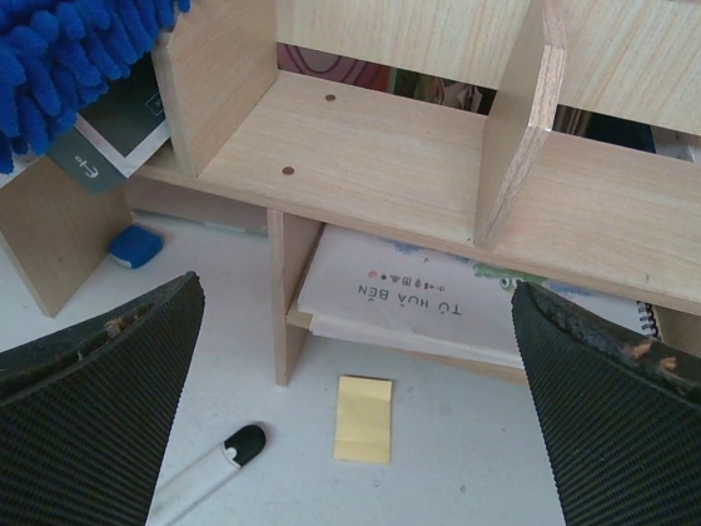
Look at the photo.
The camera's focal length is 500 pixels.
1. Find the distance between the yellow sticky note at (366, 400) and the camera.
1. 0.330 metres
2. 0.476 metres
2
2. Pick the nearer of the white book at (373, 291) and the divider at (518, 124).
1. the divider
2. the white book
1
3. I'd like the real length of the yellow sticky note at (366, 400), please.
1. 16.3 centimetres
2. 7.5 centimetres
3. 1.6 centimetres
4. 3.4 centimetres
2
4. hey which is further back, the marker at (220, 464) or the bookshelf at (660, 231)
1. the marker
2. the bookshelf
1
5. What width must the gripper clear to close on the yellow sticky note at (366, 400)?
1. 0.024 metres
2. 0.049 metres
2
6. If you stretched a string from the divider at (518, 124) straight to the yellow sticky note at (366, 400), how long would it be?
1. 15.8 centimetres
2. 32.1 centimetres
2
